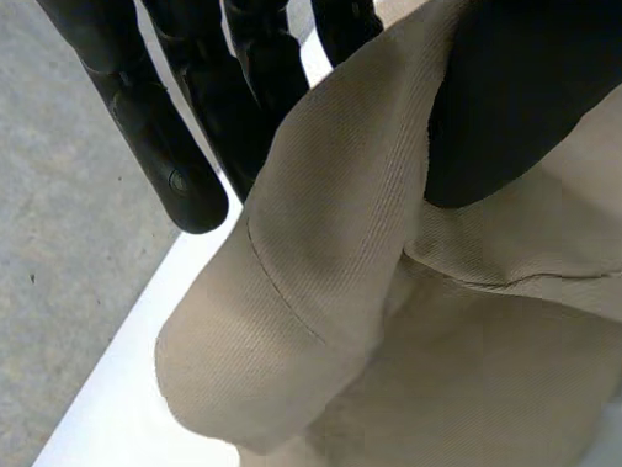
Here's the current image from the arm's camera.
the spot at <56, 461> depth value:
436 mm
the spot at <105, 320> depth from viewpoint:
520 mm
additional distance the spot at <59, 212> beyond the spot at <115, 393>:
79 mm
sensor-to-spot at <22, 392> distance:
480 mm
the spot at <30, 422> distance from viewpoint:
484 mm
